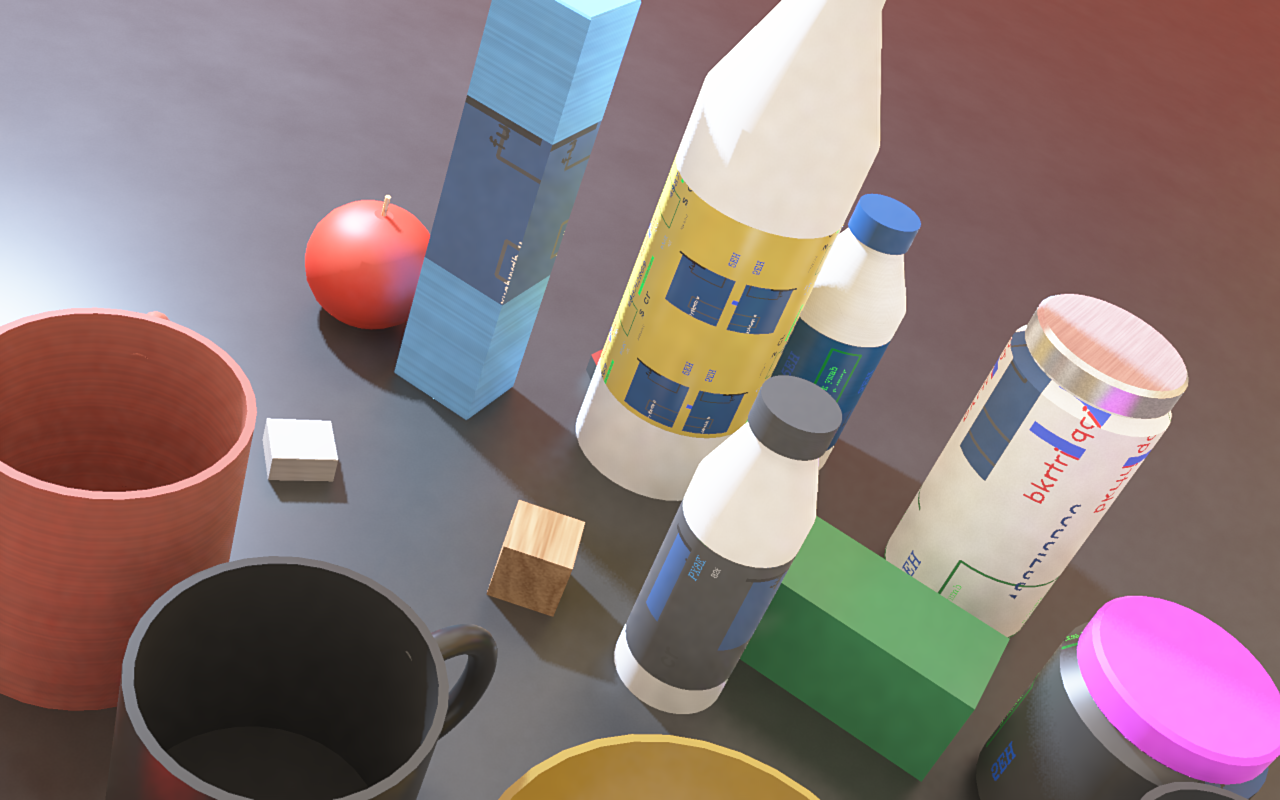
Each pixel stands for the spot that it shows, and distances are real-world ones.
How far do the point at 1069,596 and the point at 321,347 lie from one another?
385 mm

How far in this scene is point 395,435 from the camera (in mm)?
604

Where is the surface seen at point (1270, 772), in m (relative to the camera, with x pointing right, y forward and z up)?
(0.288, 0.615, -0.170)

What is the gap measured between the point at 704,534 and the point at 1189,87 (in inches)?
44.17

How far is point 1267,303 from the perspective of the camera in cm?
102.4

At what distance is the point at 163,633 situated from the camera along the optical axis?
39.6 centimetres

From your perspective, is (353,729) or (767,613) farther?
(767,613)

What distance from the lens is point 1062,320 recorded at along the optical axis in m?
0.552

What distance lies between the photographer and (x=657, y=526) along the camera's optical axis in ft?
2.008

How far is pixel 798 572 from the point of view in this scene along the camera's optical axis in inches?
21.43

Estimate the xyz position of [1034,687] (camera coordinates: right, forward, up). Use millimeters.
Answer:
(154, 525, -112)

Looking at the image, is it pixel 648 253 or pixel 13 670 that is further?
pixel 648 253

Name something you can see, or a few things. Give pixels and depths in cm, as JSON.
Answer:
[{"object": "jar", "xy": [1137, 712], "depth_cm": 47.2}, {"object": "block", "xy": [874, 649], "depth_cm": 52.7}]

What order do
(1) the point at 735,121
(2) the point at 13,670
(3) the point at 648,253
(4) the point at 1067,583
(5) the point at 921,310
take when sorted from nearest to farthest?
(2) the point at 13,670 → (1) the point at 735,121 → (3) the point at 648,253 → (4) the point at 1067,583 → (5) the point at 921,310

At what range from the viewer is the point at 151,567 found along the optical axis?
0.419 meters

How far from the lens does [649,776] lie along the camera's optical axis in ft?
1.509

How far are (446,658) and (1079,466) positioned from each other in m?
0.275

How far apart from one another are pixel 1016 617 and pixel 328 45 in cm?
55.9
